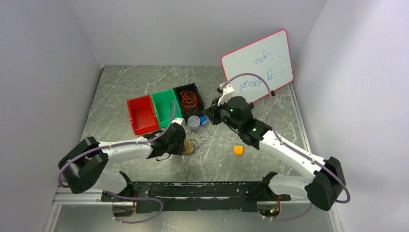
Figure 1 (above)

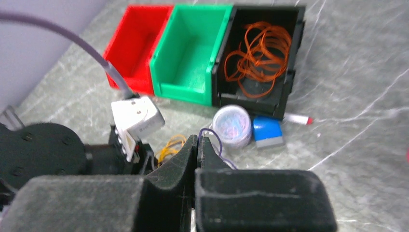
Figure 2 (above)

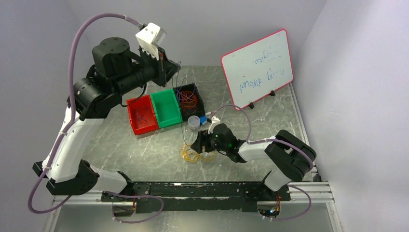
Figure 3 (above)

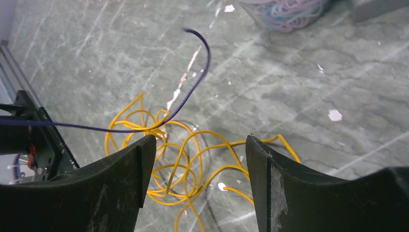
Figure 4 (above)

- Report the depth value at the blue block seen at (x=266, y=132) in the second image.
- The blue block seen at (x=266, y=132) in the second image sits about 33.4 cm away.
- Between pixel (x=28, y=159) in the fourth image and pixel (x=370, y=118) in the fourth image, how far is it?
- About 47.6 cm.
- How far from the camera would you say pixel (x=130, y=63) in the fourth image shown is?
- Somewhere near 23.3 cm.
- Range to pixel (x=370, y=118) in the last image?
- About 11.7 cm.
